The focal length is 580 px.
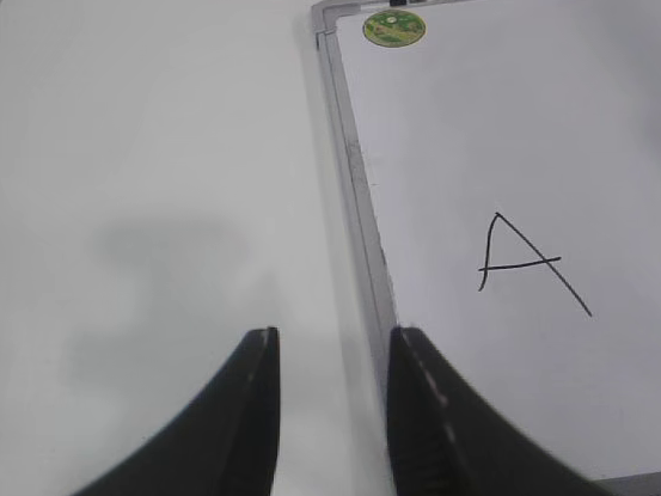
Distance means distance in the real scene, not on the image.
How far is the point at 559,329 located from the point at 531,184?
11.4cm

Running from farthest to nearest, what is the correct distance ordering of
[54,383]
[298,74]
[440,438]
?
[298,74]
[54,383]
[440,438]

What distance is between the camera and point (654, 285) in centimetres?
36.9

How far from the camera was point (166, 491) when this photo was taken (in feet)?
0.221

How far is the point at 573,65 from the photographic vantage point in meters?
0.494

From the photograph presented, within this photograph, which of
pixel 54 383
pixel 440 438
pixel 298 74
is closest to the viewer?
pixel 440 438

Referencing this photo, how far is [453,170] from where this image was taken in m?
0.425

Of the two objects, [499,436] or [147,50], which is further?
[147,50]

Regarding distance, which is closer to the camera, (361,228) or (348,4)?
(361,228)

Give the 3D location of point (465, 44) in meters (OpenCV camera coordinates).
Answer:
(0.119, -0.179, 0.512)

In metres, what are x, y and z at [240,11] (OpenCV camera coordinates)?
(-0.087, -0.229, 0.557)

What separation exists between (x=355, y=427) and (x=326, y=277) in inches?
3.81

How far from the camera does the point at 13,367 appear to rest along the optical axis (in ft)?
1.123

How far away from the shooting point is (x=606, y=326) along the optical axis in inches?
13.89

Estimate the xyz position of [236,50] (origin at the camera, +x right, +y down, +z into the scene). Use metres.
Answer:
(-0.085, -0.178, 0.521)

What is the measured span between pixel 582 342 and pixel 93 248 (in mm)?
312

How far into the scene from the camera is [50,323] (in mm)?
359

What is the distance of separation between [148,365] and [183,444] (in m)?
0.283

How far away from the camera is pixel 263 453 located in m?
0.100

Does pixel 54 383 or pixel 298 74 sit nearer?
pixel 54 383

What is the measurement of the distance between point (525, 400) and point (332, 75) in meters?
0.298

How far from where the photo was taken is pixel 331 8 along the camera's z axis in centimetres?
54.6

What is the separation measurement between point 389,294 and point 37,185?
266 millimetres
